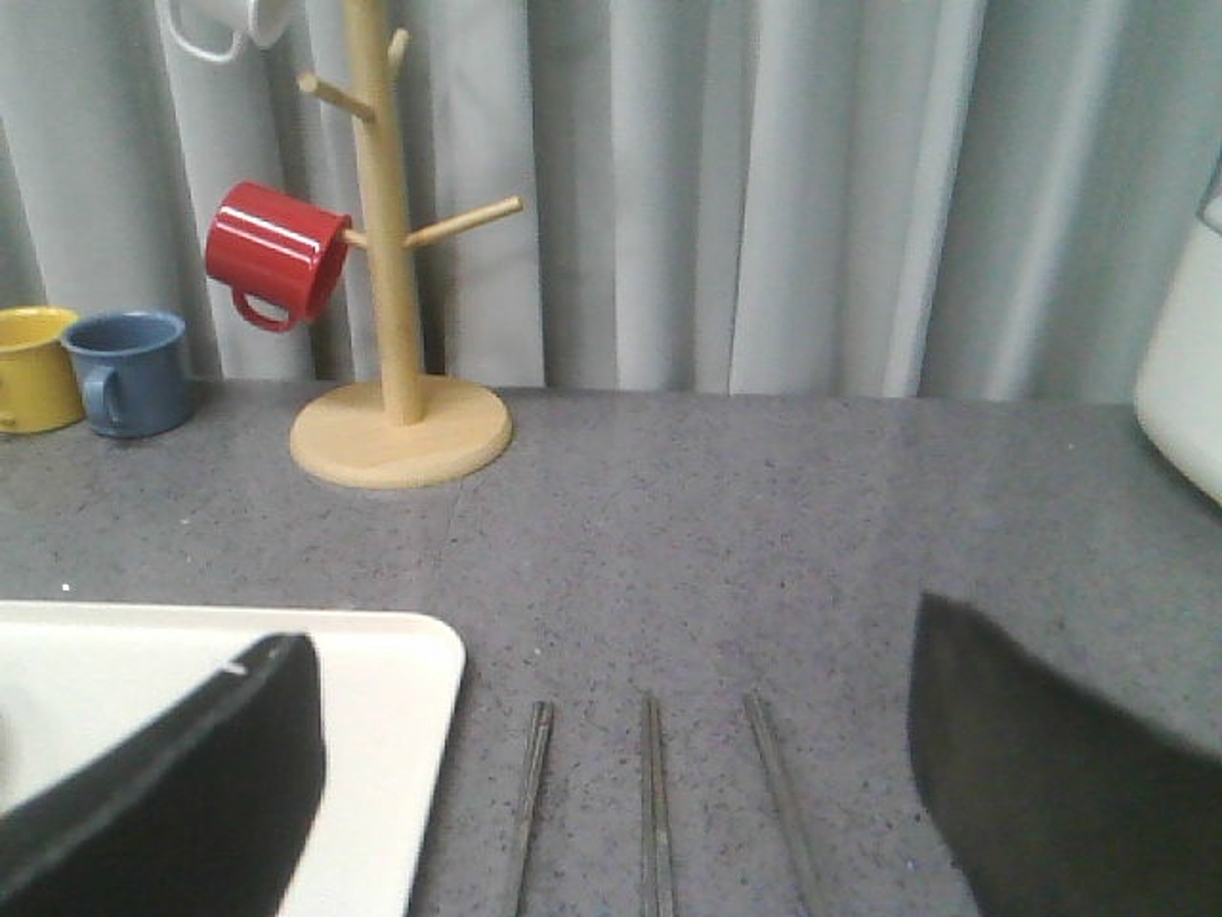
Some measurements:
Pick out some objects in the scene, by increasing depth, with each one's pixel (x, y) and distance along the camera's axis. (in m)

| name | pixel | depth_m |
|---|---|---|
| dark chopstick | [657, 875] | 0.358 |
| dark chopstick | [779, 786] | 0.392 |
| dark chopstick | [543, 711] | 0.429 |
| white tray | [77, 679] | 0.438 |
| red mug | [272, 245] | 0.560 |
| white rounded appliance | [1179, 384] | 0.594 |
| blue mug | [128, 367] | 0.615 |
| yellow mug | [39, 392] | 0.634 |
| wooden mug tree | [411, 426] | 0.641 |
| gray curtain | [993, 199] | 0.672 |

